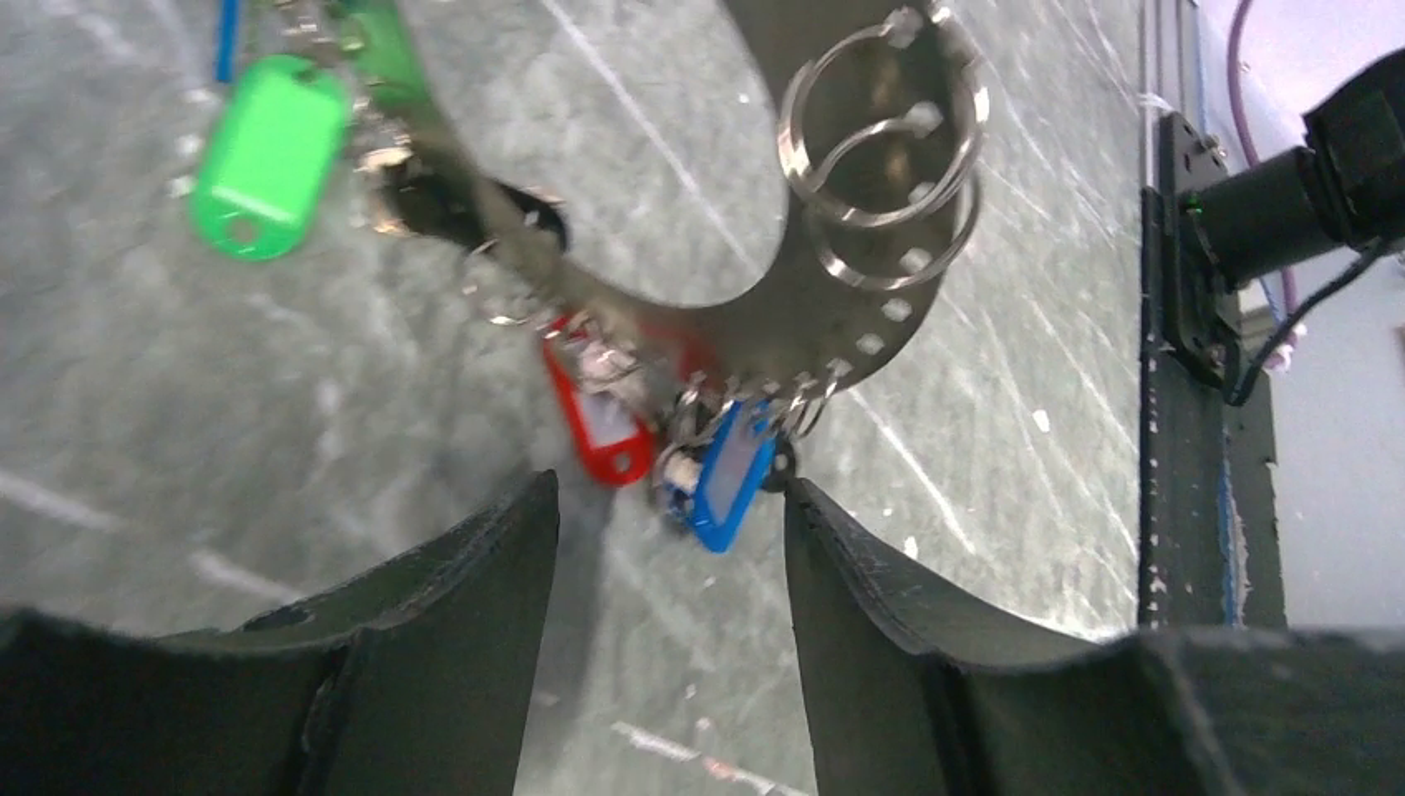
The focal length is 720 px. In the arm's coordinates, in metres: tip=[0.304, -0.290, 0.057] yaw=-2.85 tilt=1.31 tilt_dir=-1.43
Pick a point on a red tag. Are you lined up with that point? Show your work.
Red tag: pixel (612, 435)
Spot straight below the gripper: (590, 524)
Error right in the picture ≈ 0.003 m
Error up in the picture ≈ 0.024 m
Picture right, in the arm's axes = (cos(yaw), sin(yaw)) = (cos(-2.85), sin(-2.85)) = (-0.958, -0.287)
Picture up, in the arm's axes = (-sin(yaw), cos(yaw)) = (0.287, -0.958)
Move = error right * picture right + error up * picture up = 0.003 * (-0.958, -0.287) + 0.024 * (0.287, -0.958) = (0.004, -0.024) m
Target = tip + move = (0.304, -0.290) + (0.004, -0.024) = (0.308, -0.314) m
Distance to move = sqrt(0.004^2 + (-0.024)^2) = 0.024 m
Lined up (within 0.02 m)? 0.024 >= 0.02, so no
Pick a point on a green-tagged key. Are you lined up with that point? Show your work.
Green-tagged key: pixel (280, 136)
Spot straight below the gripper: (590, 524)
Error right in the picture ≈ -0.088 m
Error up in the picture ≈ 0.073 m
Picture right, in the arm's axes = (cos(yaw), sin(yaw)) = (cos(-2.85), sin(-2.85)) = (-0.958, -0.287)
Picture up, in the arm's axes = (-sin(yaw), cos(yaw)) = (0.287, -0.958)
Move = error right * picture right + error up * picture up = -0.088 * (-0.958, -0.287) + 0.073 * (0.287, -0.958) = (0.105, -0.045) m
Target = tip + move = (0.304, -0.290) + (0.105, -0.045) = (0.409, -0.335) m
Distance to move = sqrt(0.105^2 + (-0.045)^2) = 0.114 m
Lined up (within 0.02 m)? 0.114 >= 0.02, so no
